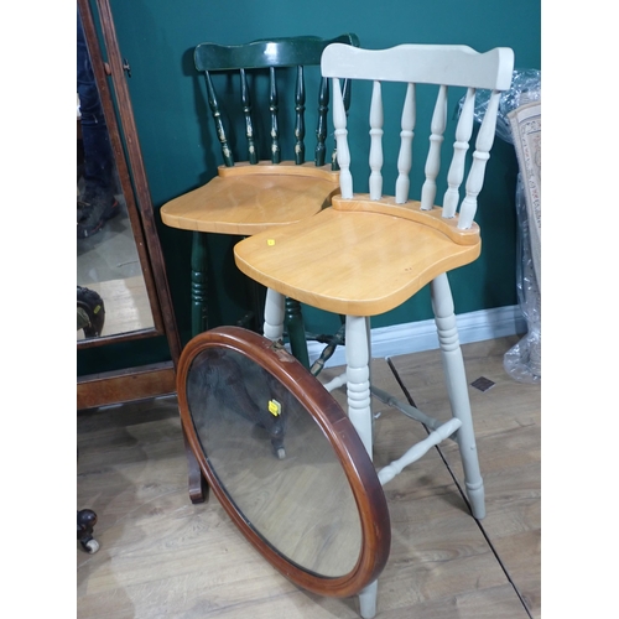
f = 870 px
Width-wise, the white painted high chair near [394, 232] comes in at 1.4 feet.
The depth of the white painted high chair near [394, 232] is 5.3 feet.
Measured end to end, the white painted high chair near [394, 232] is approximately 3.3 feet.
